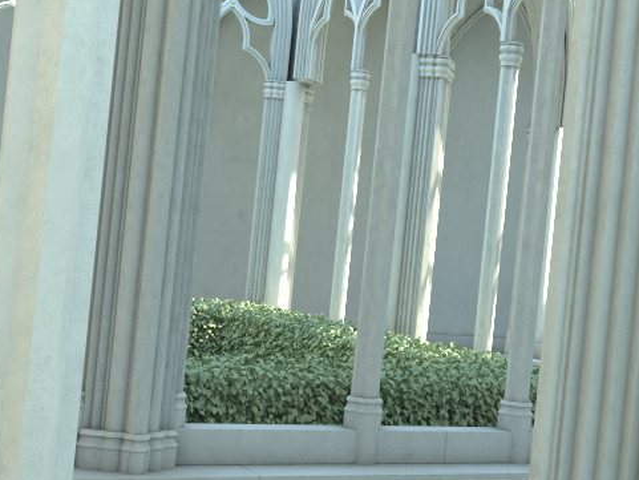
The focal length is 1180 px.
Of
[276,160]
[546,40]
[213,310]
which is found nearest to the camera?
[546,40]

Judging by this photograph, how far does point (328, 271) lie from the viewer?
866 inches

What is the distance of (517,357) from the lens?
28.1 feet

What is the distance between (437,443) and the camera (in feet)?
27.0

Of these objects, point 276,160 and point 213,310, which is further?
point 276,160

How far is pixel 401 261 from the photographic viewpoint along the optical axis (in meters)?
13.3

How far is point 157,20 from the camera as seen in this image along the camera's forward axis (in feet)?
23.3

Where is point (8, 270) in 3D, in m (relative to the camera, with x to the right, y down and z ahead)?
(-0.62, 0.06, 2.42)

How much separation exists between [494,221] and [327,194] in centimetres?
1013

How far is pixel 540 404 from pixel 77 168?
137 centimetres

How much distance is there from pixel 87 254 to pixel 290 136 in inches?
561

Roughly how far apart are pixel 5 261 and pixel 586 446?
4.98 ft

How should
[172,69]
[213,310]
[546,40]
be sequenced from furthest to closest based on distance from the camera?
[213,310], [546,40], [172,69]

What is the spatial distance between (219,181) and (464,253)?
5324mm

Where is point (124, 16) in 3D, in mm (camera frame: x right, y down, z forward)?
(-1156, -1329, 7153)

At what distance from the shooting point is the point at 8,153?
2420 mm

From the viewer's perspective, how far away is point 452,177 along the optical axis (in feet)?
75.8

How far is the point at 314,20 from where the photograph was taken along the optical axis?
16132 millimetres

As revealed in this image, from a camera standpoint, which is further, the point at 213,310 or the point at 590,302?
the point at 213,310

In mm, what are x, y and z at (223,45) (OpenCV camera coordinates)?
(-1665, -3406, 20941)

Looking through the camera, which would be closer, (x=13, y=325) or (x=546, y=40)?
(x=13, y=325)

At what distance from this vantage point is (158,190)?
706cm

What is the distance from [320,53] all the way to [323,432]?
9483mm
